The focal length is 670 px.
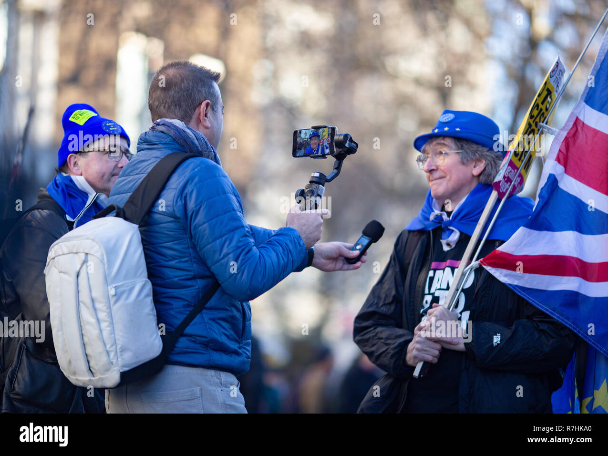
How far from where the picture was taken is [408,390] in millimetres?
3381

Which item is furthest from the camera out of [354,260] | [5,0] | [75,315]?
[5,0]

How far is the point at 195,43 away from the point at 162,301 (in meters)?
10.6

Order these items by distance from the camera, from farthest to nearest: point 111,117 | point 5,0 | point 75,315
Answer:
point 111,117, point 5,0, point 75,315

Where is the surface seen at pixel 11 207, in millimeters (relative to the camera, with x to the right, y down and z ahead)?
(-1792, -127, 4090)

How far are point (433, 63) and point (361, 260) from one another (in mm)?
9038

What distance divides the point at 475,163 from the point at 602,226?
73 centimetres

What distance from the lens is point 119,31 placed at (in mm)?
11649

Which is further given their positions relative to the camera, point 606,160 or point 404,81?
point 404,81

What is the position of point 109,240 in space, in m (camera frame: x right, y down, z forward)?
(-0.69, 0.04, 2.36)

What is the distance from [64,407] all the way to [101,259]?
131 centimetres

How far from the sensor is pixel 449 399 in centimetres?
326

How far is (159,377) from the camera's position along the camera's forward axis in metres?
2.47

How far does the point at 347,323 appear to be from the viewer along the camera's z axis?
36.5 ft

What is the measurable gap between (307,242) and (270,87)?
10080 mm

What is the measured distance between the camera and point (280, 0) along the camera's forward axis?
12.6 meters

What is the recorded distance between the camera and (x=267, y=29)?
12525mm

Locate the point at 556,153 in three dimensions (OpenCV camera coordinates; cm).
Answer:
(131, -39, 345)

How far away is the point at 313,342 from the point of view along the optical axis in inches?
433

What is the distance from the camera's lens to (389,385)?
3442mm

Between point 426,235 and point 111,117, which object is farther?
point 111,117

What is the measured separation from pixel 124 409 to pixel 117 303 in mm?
492
